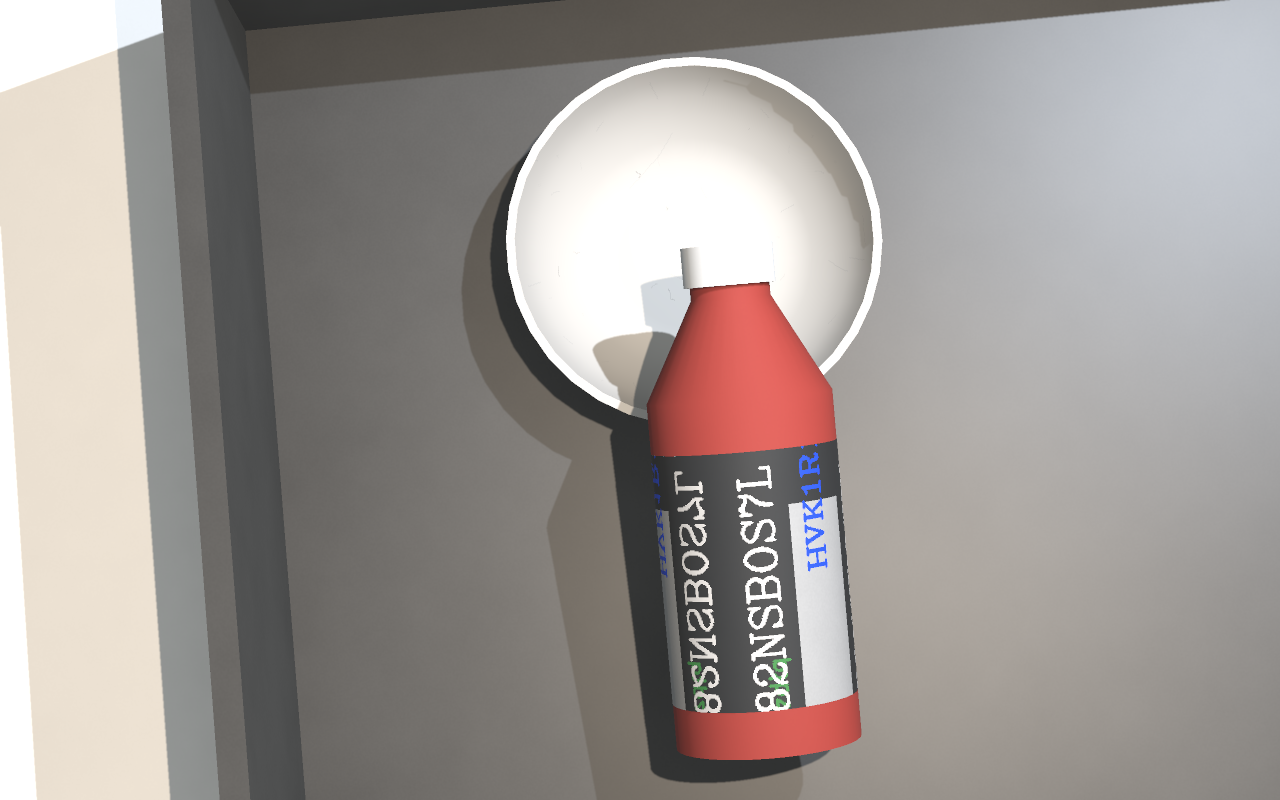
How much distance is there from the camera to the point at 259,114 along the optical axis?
865 millimetres

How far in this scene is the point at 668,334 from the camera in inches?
33.47

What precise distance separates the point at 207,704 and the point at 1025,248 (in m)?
0.330

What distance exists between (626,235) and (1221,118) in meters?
0.218

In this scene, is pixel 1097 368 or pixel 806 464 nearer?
pixel 806 464

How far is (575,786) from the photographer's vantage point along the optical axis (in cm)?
83.2

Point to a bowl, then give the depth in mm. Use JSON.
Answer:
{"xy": [673, 191], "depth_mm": 857}

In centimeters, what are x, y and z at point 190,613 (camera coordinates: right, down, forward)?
(-15.7, 7.5, 84.4)

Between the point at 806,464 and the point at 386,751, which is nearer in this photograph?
the point at 806,464

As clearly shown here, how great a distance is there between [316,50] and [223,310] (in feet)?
0.491

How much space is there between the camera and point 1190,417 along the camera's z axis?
0.850 meters

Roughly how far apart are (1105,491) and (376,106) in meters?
0.293

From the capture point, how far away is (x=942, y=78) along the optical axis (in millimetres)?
867

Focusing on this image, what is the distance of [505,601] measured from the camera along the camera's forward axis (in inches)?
33.12

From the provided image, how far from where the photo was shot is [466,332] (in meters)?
0.854

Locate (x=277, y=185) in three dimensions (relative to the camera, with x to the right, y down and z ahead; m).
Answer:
(-0.130, -0.077, 0.862)

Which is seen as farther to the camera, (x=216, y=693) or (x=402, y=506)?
(x=402, y=506)

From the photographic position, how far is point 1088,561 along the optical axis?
843mm
